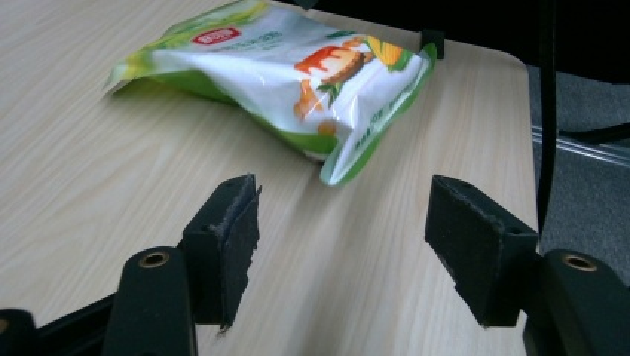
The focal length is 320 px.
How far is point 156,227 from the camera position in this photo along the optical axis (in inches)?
6.90

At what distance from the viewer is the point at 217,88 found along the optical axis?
0.203 meters

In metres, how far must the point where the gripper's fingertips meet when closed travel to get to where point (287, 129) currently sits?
0.073

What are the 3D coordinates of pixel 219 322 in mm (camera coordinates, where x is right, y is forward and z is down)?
(-22, 74, 33)

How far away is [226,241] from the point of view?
71 millimetres

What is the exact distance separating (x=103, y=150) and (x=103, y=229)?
0.195 ft

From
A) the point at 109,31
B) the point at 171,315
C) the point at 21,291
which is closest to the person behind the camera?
the point at 171,315

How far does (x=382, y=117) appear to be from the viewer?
0.186 meters

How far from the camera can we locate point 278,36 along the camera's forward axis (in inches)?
9.02

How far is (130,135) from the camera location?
0.700ft

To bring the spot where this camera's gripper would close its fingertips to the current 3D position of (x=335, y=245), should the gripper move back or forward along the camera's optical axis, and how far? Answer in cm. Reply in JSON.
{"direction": "forward", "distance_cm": 6.0}

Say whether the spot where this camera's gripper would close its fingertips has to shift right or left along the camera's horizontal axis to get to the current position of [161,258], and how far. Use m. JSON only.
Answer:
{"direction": "left", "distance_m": 0.042}

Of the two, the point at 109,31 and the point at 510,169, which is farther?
the point at 109,31

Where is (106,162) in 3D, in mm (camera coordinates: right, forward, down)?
(-130, 200, -10)

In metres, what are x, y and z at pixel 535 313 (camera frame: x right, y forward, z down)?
(0.047, 0.068, 0.029)

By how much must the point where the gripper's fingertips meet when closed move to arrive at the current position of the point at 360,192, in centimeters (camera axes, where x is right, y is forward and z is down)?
(1.7, 8.0, 0.1)

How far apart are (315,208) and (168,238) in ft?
0.267

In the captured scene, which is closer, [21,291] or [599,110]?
[21,291]

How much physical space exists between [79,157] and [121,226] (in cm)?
6.3

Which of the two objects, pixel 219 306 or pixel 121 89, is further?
pixel 121 89

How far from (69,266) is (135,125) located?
100 mm

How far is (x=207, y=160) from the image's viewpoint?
0.668 feet

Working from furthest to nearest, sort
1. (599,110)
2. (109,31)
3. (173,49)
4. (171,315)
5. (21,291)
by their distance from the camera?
(599,110)
(109,31)
(173,49)
(21,291)
(171,315)

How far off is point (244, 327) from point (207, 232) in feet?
0.318

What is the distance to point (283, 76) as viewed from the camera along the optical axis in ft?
0.568

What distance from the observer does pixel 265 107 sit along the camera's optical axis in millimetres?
177

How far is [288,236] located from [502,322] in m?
0.116
